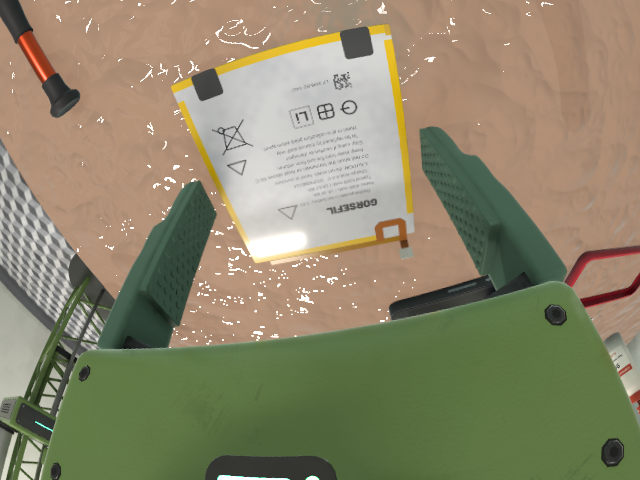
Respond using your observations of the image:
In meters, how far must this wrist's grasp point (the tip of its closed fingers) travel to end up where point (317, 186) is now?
0.014

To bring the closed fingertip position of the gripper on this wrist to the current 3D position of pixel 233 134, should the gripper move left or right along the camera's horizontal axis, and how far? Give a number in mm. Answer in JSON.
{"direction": "left", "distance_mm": 35}

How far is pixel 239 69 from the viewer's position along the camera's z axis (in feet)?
0.379

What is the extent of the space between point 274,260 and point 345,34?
131 mm

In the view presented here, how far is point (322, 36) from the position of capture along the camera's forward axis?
0.354 feet

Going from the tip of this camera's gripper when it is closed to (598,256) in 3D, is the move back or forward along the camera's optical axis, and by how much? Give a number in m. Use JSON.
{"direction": "forward", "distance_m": 0.047}

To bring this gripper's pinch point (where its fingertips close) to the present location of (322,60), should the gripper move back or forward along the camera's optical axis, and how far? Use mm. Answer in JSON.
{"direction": "back", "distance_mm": 28}

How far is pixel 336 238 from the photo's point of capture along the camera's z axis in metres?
0.178

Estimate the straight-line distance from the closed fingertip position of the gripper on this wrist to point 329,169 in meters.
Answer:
0.012

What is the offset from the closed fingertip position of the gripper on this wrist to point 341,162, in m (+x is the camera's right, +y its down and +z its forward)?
(0.015, -0.006, 0.004)

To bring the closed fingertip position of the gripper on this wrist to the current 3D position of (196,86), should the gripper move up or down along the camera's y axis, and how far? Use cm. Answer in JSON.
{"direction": "up", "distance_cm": 3.6}

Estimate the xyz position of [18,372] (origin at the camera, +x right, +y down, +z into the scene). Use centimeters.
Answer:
(-194.1, 85.3, 121.3)

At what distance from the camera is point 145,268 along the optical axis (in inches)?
3.83

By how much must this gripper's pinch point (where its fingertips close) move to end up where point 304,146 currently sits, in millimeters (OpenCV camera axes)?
(-3, -12, -2)

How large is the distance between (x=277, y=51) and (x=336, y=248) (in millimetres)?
113

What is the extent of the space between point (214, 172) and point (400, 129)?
0.092 m

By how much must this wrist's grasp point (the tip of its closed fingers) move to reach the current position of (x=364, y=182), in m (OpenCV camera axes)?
(0.027, 0.003, 0.012)

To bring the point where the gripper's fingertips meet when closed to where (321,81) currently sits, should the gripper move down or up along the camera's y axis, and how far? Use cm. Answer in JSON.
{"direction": "up", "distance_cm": 3.6}

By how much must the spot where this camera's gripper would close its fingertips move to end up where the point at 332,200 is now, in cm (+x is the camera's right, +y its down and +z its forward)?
(1.1, 1.1, 1.8)

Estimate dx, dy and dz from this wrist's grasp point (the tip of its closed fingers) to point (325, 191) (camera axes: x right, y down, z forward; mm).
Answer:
(7, 7, 15)
